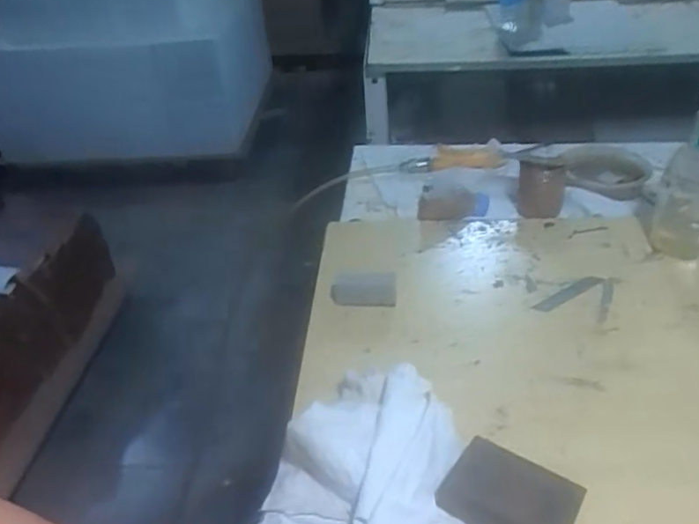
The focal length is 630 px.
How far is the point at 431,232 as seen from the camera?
2.707ft

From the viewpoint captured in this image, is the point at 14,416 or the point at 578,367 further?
the point at 14,416

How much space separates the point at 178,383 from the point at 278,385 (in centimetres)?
28.8

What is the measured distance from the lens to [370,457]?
1.617 feet

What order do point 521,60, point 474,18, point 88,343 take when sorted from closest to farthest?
1. point 521,60
2. point 474,18
3. point 88,343

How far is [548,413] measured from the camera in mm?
572

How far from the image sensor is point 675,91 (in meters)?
1.487

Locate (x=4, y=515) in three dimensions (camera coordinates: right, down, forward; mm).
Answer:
(-184, 136, 340)

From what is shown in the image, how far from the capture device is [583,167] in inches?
36.85

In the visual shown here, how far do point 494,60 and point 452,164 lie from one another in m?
0.467

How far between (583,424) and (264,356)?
1.467 metres

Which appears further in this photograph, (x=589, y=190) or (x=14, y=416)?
(x=14, y=416)

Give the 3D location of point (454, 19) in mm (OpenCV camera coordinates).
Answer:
(252, -574, 1510)

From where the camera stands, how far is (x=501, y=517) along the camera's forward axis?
456 millimetres

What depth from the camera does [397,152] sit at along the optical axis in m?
0.997

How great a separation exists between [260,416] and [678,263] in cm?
130.1

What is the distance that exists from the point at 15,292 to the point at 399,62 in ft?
3.911

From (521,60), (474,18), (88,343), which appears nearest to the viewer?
(521,60)

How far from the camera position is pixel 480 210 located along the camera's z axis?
83.7 cm

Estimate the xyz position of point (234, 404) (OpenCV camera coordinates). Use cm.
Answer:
(-32.8, 41.3, 180.8)

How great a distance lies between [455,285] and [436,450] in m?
0.270

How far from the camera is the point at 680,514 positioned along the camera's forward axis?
1.574ft
